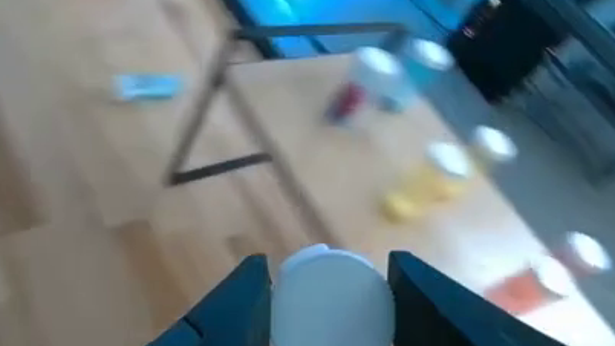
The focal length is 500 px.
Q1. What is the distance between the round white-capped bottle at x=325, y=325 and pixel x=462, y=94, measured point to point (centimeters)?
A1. 276.5

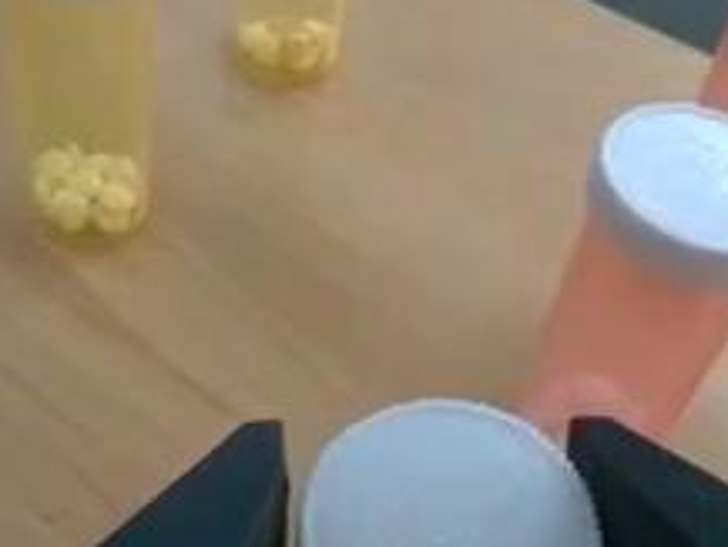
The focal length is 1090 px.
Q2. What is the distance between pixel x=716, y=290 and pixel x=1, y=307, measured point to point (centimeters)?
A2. 11.5

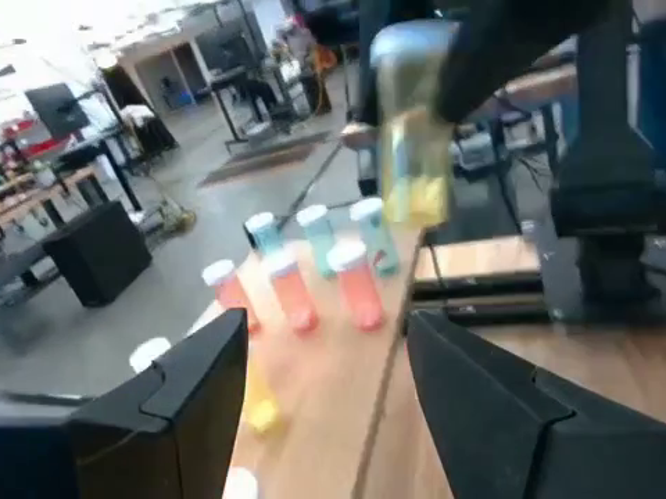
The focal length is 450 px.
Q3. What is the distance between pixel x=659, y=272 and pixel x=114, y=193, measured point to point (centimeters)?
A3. 432.1

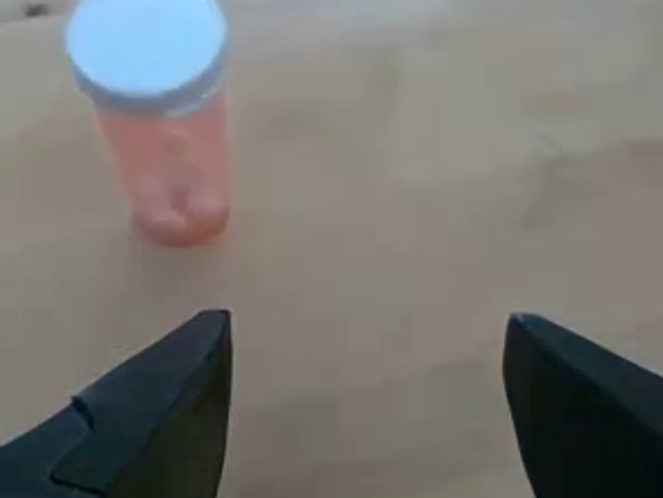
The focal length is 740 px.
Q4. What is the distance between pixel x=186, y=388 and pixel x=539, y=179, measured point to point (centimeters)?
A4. 12.5

